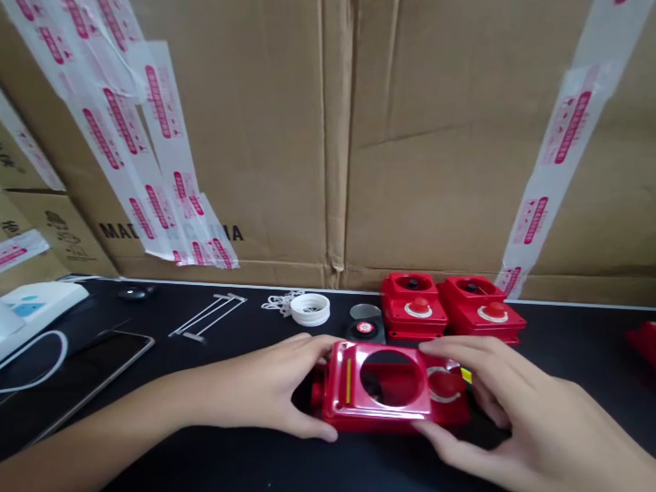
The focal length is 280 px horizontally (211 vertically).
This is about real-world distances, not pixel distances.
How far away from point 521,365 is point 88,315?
523 mm

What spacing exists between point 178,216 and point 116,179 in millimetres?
94

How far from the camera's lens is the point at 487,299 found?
14.02 inches

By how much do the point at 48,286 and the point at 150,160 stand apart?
317 mm

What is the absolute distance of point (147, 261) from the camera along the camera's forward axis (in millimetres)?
461

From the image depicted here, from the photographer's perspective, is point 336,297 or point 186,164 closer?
point 186,164

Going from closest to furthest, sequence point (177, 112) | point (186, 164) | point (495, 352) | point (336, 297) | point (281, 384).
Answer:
point (495, 352)
point (281, 384)
point (177, 112)
point (186, 164)
point (336, 297)

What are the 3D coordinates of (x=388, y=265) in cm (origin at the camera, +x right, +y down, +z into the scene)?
(9.3, 4.2, 43.4)

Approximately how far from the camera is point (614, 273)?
0.404m

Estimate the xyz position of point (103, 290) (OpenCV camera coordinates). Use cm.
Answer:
(-37.2, 9.8, 45.2)

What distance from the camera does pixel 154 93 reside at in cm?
31.9

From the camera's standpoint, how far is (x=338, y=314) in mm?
393

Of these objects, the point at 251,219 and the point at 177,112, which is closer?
the point at 177,112

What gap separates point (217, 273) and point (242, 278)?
43mm

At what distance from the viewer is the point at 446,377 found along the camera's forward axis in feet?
0.671

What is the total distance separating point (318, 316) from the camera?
364 mm

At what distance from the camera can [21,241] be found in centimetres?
42.3

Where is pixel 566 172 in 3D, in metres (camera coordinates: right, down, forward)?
(0.273, -0.109, 0.335)

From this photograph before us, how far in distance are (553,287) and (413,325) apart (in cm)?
25.9

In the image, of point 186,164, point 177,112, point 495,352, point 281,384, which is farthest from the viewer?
point 186,164

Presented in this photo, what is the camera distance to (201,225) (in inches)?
16.41

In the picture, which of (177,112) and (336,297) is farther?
(336,297)

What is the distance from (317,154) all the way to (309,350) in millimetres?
287
